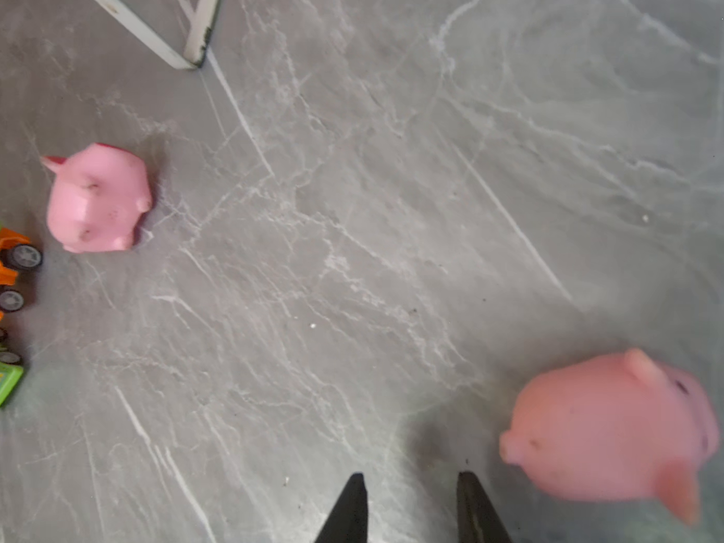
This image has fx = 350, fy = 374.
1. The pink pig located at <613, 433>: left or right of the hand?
right
